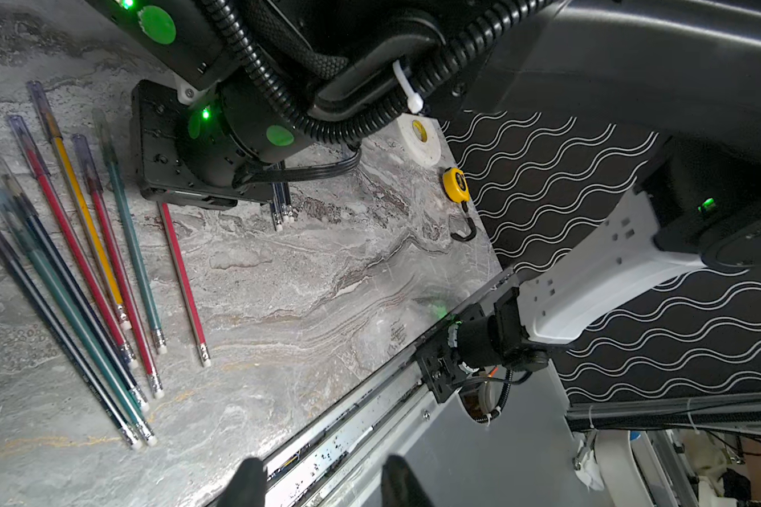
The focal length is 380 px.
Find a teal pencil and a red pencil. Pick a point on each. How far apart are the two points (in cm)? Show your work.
Teal pencil: pixel (98, 115), depth ≈ 32.3 cm
Red pencil: pixel (166, 217), depth ≈ 33.1 cm
Difference in the image plane ≈ 9.7 cm
Depth difference = 33.1 - 32.3 = 0.8 cm
Total distance = √(difference in the image plane² + depth difference²) = √(9.7² + 0.8²) = 9.7 cm
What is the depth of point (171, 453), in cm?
28.3
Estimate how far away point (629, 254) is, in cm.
31.4
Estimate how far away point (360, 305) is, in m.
0.460
